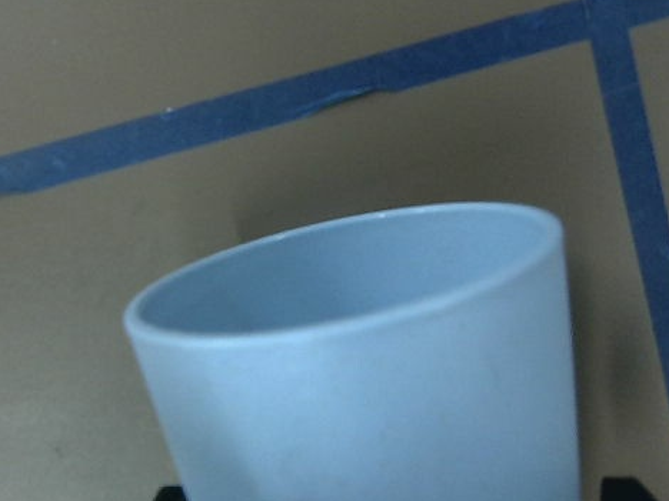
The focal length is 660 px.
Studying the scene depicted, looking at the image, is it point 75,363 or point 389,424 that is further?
point 75,363

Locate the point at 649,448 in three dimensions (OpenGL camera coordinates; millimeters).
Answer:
(83, -52, -172)

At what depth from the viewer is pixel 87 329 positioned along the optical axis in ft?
0.53

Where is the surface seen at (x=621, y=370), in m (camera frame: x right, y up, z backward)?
(0.074, -0.031, -0.169)

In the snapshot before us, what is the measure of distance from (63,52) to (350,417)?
0.364 ft

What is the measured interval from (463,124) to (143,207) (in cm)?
7.9

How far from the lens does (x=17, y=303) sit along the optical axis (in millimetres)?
160

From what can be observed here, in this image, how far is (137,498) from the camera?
0.547 ft

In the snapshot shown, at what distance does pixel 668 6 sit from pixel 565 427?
0.10m

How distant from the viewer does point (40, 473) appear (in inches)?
6.48

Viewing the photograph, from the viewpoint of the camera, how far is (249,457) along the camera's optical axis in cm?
10.5

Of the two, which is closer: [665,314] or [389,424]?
[389,424]

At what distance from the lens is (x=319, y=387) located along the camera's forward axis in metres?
0.10

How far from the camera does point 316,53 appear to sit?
0.515ft

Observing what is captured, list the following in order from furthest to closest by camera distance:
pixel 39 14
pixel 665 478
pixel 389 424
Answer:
pixel 665 478 > pixel 39 14 > pixel 389 424

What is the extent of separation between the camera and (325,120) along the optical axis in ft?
0.52

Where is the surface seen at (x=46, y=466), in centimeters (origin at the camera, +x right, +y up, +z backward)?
(-7.1, -5.4, -16.5)

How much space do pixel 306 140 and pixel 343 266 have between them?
3.1 centimetres

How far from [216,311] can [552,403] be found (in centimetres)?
7.7

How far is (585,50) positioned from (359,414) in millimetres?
111

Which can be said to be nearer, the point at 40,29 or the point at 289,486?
the point at 289,486

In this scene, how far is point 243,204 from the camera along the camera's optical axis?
0.16 m

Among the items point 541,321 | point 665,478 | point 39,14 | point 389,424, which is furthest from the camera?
point 665,478
